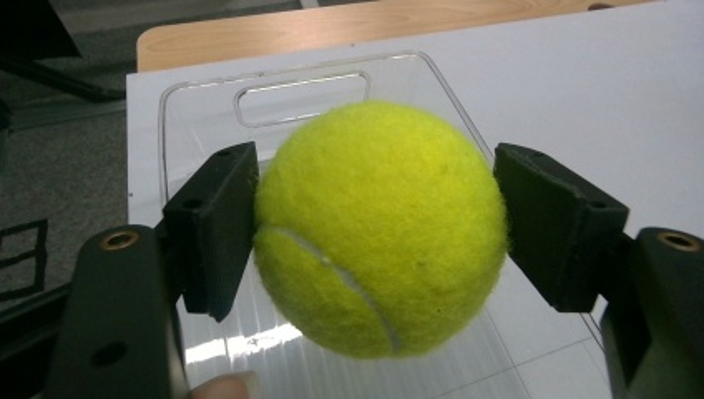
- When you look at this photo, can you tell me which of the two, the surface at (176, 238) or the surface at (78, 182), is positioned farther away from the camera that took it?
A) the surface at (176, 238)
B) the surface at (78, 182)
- B
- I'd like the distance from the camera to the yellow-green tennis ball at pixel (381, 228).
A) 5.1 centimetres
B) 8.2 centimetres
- B
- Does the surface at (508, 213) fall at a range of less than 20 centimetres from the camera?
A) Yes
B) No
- A
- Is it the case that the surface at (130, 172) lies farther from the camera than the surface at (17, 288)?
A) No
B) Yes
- A
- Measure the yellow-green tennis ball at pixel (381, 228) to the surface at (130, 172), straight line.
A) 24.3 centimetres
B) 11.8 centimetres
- A
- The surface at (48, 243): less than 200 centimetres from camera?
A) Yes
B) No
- A
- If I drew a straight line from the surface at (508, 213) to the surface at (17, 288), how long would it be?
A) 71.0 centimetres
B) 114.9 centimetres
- B
